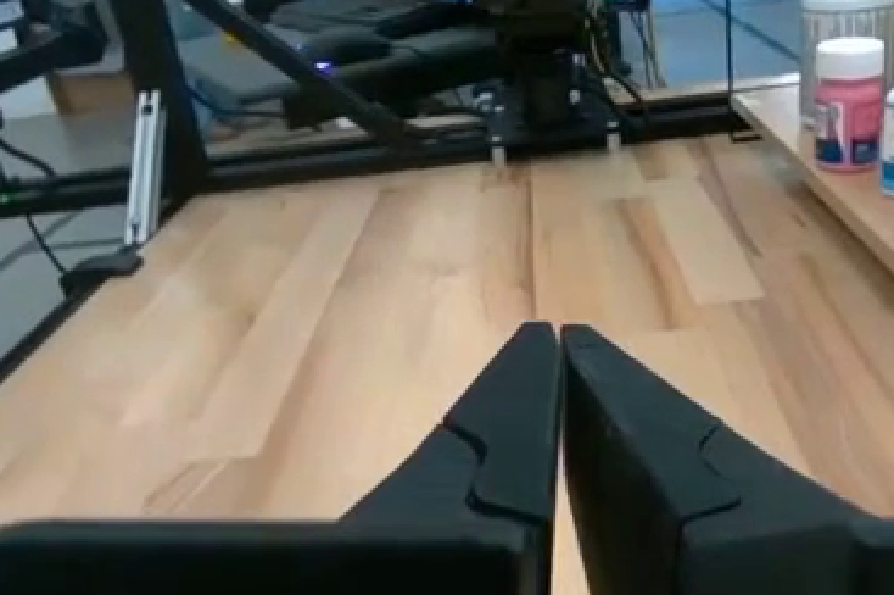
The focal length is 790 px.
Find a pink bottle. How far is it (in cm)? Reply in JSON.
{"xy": [848, 57], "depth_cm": 47.7}
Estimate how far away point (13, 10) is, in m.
0.910
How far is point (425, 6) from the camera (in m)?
1.074
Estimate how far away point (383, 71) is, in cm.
94.1
